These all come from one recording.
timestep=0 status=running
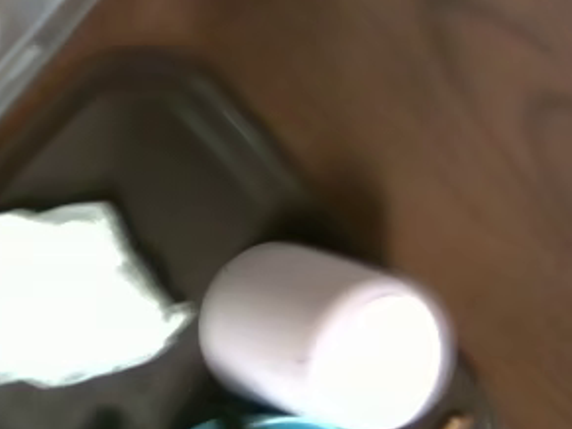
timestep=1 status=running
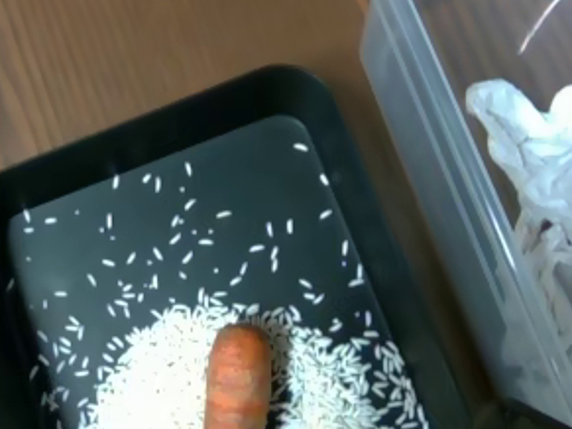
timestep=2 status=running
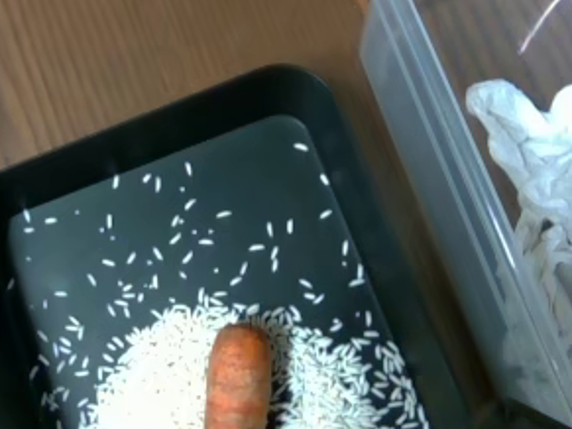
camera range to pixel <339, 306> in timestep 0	9.3 inches.
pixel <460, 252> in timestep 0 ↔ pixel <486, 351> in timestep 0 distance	2.3 inches.
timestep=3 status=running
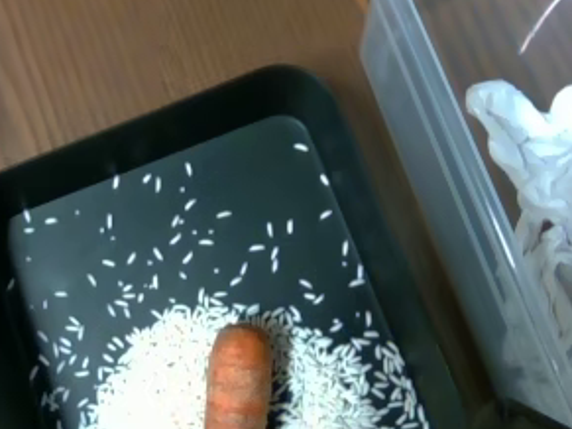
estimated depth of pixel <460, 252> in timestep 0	14.6 inches.
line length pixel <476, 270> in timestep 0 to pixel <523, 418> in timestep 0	3.6 inches.
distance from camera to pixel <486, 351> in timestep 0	14.9 inches.
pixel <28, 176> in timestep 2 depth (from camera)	11.1 inches.
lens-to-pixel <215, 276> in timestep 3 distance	11.8 inches.
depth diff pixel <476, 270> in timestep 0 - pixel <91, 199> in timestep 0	4.2 inches.
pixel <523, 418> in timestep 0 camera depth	15.5 inches.
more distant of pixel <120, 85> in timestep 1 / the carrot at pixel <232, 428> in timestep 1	Pixel <120, 85> in timestep 1.
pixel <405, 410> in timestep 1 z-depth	11.6 inches.
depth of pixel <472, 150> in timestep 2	8.5 inches.
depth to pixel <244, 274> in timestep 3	11.9 inches.
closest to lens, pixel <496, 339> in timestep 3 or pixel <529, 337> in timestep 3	Pixel <529, 337> in timestep 3.
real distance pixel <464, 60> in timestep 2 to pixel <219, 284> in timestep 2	6.2 inches.
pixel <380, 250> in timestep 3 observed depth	11.6 inches.
